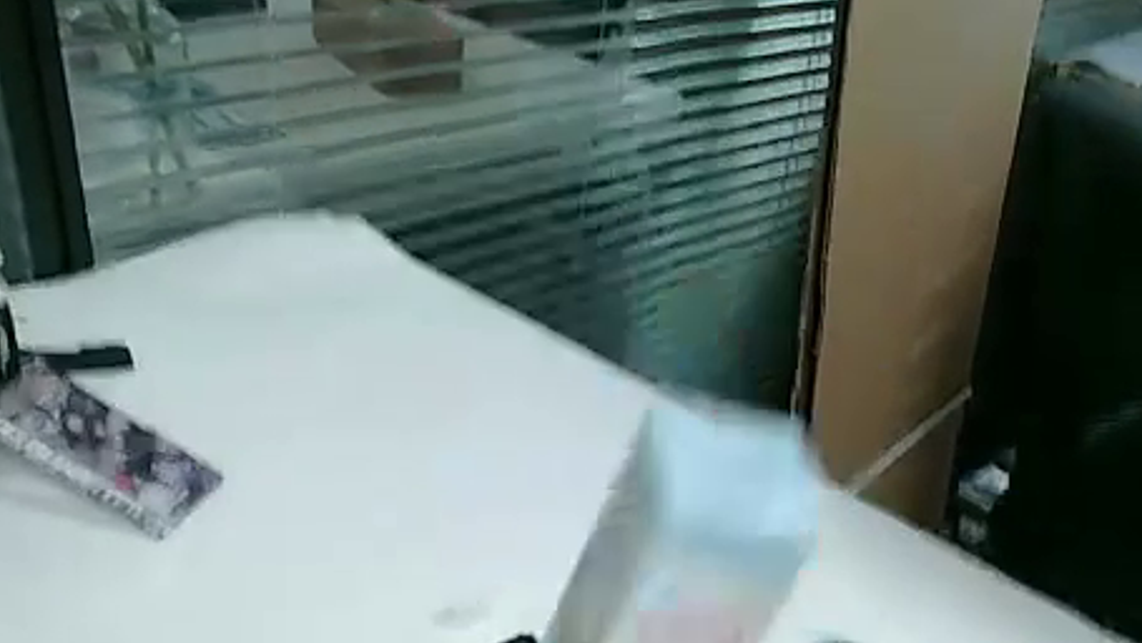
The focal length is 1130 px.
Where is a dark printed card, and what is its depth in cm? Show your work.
Position in the image: (41, 415)
Opposite edges: (2, 390), (192, 507)
Span in the image = √((192 − 2)² + (507 − 390)²) = 223 px
Physical span ≈ 9.6 cm
Distance = focal length × physical span / span in the image = 1130 × 9.6 / 223 = 48.6 cm
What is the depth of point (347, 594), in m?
0.484
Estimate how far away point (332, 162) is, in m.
0.841
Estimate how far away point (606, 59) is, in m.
1.022
